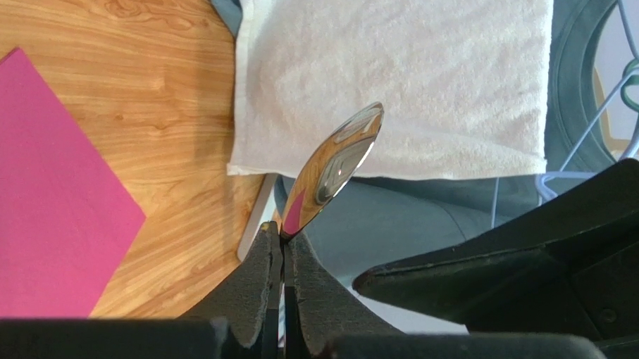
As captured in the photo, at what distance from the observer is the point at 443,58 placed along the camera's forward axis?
497mm

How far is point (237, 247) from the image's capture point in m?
0.642

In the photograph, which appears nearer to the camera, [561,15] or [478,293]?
[478,293]

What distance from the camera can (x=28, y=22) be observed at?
314 mm

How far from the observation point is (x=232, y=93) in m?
0.602

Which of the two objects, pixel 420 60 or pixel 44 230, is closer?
pixel 44 230

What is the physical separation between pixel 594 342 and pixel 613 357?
0.012 meters

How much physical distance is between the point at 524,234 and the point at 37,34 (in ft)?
1.135

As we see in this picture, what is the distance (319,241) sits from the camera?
22.58 inches

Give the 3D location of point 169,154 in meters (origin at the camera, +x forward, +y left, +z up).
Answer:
(0.482, 0.162, 0.027)

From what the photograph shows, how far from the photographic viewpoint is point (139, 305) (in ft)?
1.489

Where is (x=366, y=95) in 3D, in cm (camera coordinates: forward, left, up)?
(52.8, -5.3, 9.6)

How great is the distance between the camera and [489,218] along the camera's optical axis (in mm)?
523

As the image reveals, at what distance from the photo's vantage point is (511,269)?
181mm

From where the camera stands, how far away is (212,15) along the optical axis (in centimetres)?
54.2

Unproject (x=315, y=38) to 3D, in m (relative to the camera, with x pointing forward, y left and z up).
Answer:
(0.549, 0.005, 0.170)

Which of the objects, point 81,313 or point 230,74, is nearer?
point 81,313

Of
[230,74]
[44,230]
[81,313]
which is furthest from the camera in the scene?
[230,74]

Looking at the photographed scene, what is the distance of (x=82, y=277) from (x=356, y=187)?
0.323 metres

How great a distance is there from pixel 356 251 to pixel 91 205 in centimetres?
30.9

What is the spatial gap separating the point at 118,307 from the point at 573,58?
52.7 centimetres

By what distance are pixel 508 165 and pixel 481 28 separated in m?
0.147

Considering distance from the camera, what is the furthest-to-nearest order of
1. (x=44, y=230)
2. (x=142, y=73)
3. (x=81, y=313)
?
(x=142, y=73), (x=81, y=313), (x=44, y=230)
